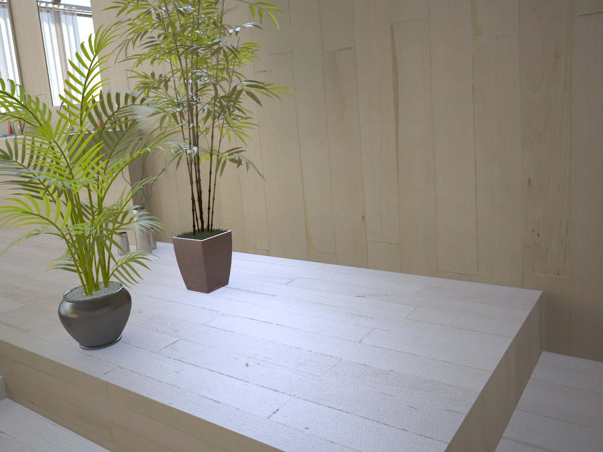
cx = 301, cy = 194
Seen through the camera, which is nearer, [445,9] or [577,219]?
[577,219]

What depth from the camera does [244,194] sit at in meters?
3.03

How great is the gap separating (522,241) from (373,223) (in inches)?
27.4

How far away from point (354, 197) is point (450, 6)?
3.20 feet

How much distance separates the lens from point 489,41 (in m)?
2.12

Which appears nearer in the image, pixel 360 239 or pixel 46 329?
pixel 46 329

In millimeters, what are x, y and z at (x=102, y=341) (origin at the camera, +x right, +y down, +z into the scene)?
(-727, 537, 1906)

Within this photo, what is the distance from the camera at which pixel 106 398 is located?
170cm

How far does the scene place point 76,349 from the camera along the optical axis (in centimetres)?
194

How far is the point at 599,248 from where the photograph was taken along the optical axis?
202 cm

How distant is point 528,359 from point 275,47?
73.5 inches

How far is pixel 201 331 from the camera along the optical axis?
2.02 metres

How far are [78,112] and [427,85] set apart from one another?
8.77 feet

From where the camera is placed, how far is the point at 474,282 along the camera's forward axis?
233 cm

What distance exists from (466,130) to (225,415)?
59.0 inches

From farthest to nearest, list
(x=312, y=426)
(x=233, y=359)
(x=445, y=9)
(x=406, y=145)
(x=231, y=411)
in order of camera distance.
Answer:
(x=406, y=145) > (x=445, y=9) > (x=233, y=359) > (x=231, y=411) > (x=312, y=426)

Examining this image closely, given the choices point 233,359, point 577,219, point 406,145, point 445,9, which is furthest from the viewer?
point 406,145

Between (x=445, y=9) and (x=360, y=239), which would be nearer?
(x=445, y=9)

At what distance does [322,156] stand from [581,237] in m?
1.23

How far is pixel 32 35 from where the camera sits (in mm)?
3992

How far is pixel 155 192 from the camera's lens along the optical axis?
348 cm

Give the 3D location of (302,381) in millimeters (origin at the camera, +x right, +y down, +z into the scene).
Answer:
(4, 571, 1591)

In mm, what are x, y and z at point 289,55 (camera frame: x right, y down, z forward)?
(-62, -719, 2680)
